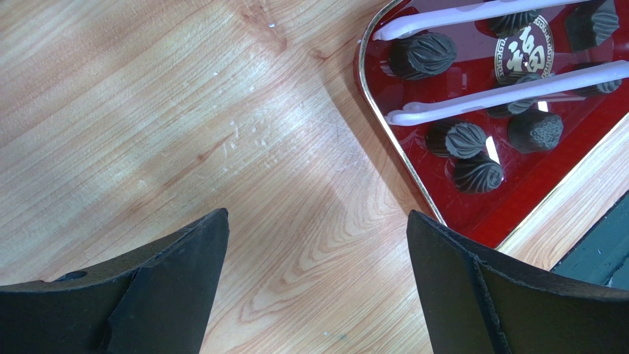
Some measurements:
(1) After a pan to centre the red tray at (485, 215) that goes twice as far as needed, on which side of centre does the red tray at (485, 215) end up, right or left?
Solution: left
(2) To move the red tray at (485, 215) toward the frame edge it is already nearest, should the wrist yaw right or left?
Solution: left
